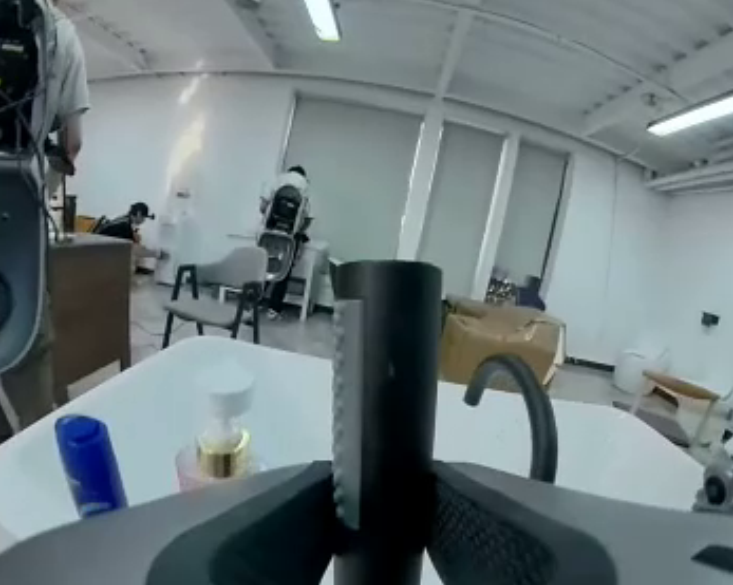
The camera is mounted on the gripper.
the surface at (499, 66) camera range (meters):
2.54
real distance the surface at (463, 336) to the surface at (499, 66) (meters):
2.54
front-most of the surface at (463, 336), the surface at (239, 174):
surface at (463, 336)
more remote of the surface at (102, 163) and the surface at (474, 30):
surface at (102, 163)
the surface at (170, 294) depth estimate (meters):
3.06
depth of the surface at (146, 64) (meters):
3.08
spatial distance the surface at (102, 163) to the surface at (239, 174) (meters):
2.01
